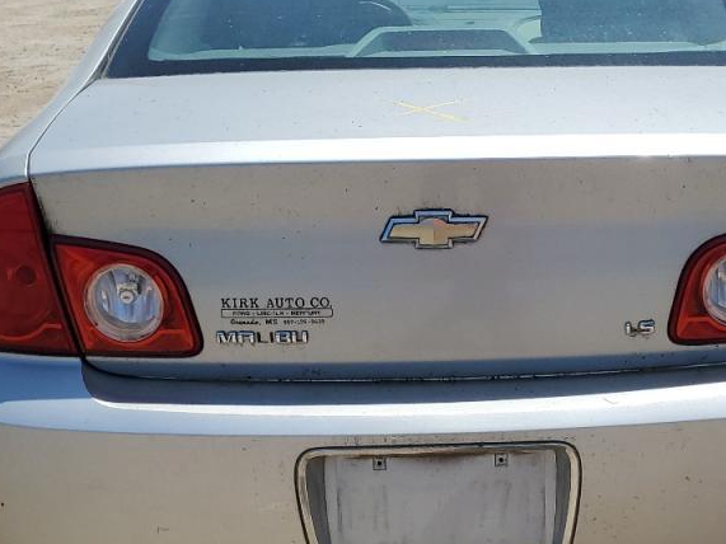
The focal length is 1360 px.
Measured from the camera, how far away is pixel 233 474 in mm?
2276

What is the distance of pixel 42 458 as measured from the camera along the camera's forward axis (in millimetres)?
2344

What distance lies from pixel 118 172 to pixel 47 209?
0.48ft

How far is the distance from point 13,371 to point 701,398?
1177mm

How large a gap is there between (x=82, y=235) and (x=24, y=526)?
1.68 ft

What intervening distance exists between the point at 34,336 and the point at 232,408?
387mm

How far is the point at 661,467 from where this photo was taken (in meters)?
2.22

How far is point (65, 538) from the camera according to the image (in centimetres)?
239

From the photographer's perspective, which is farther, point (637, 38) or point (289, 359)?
point (637, 38)

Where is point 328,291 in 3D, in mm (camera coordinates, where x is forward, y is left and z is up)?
(2270, 55, -33)

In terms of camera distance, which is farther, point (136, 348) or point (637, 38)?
point (637, 38)

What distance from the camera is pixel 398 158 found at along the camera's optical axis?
225 cm

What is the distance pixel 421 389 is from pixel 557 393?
0.75ft

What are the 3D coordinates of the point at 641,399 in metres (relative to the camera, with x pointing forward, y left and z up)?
(2.24, -0.47, -0.21)

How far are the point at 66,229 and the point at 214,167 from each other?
0.28m

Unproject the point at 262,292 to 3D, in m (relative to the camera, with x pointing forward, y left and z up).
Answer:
(2.29, 0.16, -0.04)

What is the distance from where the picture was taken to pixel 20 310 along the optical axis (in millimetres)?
2422

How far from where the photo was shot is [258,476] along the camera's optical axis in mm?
2269

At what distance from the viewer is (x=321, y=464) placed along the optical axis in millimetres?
2272

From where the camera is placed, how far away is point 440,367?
7.52 ft

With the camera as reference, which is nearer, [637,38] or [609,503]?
[609,503]
